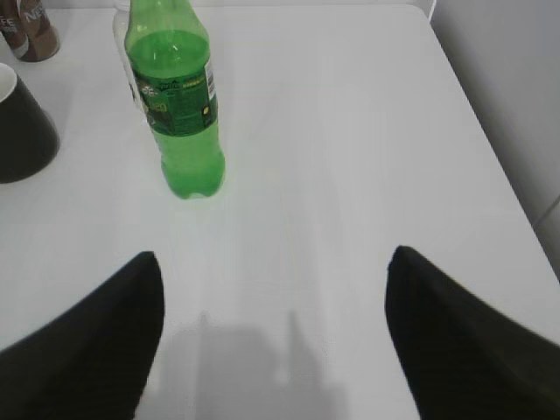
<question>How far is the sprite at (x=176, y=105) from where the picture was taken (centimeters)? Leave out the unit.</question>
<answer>30.2</answer>
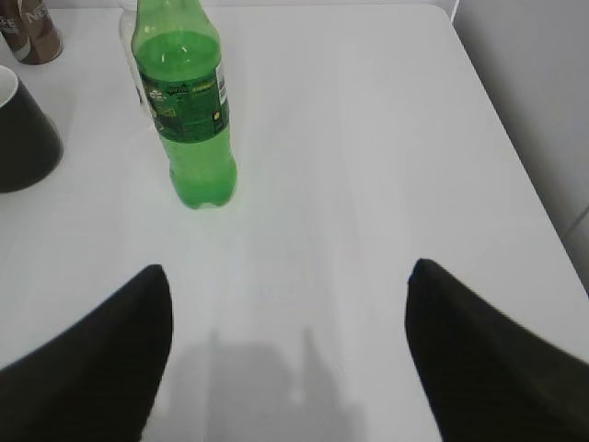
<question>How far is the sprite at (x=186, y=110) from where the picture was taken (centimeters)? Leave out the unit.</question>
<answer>30.2</answer>
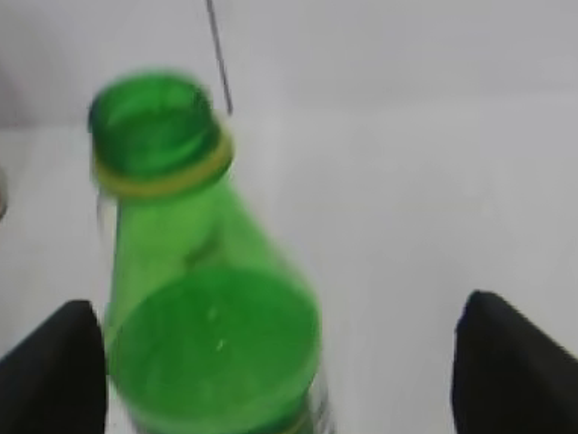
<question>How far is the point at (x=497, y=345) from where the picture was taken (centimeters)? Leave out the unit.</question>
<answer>10.0</answer>
